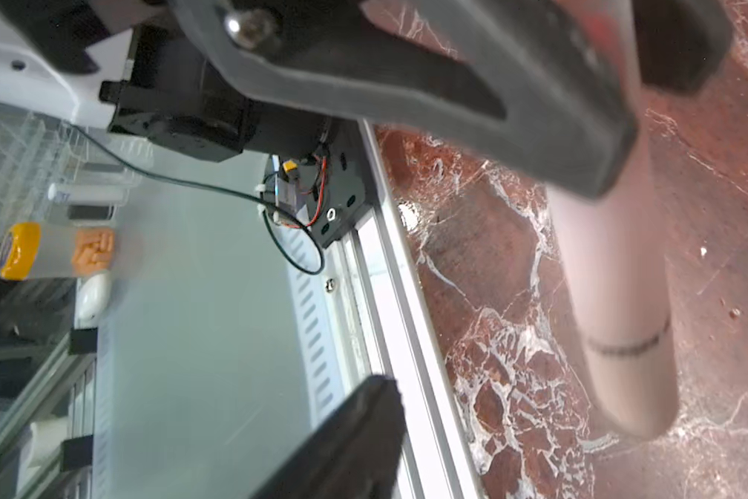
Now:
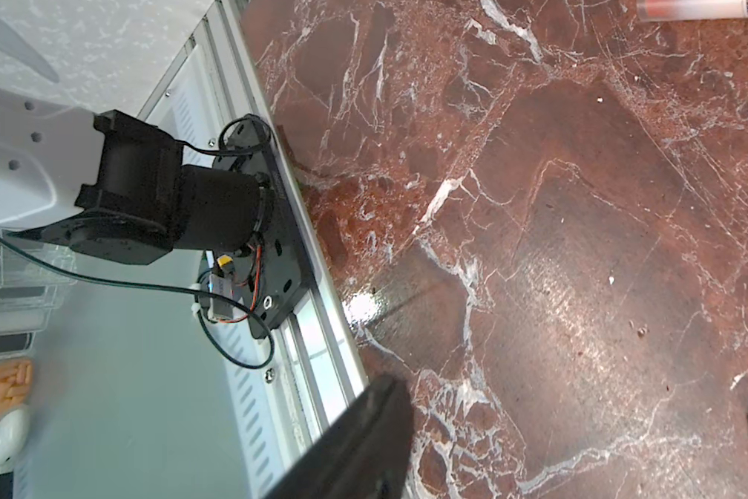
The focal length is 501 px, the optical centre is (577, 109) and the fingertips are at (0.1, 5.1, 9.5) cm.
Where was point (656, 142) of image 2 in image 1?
out of view
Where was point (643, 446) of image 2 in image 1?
[725, 433]
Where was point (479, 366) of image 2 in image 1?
[545, 315]
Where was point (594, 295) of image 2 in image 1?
[682, 264]
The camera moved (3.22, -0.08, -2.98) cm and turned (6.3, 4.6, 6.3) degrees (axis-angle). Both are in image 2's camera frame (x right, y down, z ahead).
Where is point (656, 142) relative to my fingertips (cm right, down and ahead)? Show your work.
Match in image 1: out of view, so can't triangulate
Depth by eye ≈ 28.0 cm
Right of the camera = (x - centre x) * depth / focal length = (656 - 577) * 28.0 / 501 = 4.4 cm
Down from the camera = (y - centre y) * depth / focal length = (142 - 109) * 28.0 / 501 = 1.8 cm
Offset = (right, down, depth) - fingertips = (4.4, 1.8, 28.0) - (0.1, 5.1, 9.5) = (4.3, -3.3, 18.5) cm
Would closing now pinch that exact spot? no
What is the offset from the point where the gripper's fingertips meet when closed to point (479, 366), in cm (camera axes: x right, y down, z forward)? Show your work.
Match in image 1: (545, 315)
Lens distortion: small
With the camera's turn undone = (545, 315) rotated by (-6.3, -4.6, -6.3) degrees = (529, 389)
Shift in x = 529 - 479 = 50 px
Pixels from centre = 529 - 577 = -48 px
Depth = (focal length * move right - pixels from centre * move ahead) / shift = (501 * 3.22 - (-48) * (-2.98)) / 50 = (1613.22 - 143.04) / 50 = 1470.18 / 50 = 29.4 cm
Right of the camera ≈ -5.8 cm
Down from the camera ≈ 14.0 cm
Offset = (right, down, depth) - fingertips = (-5.8, 14.0, 29.4) - (0.1, 5.1, 9.5) = (-5.9, 8.9, 19.9) cm
Would closing now pinch that exact spot? no
